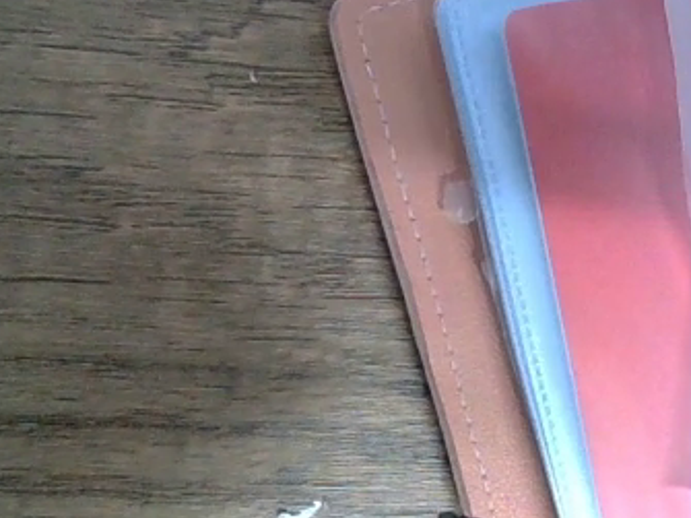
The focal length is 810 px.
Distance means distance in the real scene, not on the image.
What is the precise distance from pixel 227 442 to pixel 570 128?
0.07 m

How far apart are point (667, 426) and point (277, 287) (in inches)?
2.57

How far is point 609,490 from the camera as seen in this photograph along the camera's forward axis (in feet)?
0.41

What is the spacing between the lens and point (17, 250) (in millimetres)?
109

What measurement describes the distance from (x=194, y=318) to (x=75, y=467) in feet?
0.09

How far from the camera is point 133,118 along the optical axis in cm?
11.2

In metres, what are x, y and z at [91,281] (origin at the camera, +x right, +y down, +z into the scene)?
(-0.034, 0.003, 0.112)

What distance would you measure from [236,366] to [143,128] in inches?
1.41

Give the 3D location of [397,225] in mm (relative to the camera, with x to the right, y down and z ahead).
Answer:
(8, -5, 120)

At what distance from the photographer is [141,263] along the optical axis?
0.11 meters

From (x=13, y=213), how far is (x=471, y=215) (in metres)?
0.06

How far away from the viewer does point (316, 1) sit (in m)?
0.12

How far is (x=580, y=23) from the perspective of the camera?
11.6cm

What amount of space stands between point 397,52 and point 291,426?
0.06m

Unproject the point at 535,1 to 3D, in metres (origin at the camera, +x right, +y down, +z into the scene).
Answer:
(0.027, -0.037, 0.115)

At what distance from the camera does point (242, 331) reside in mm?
118

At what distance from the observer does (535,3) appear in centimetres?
11.5

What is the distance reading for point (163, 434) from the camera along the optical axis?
0.379ft
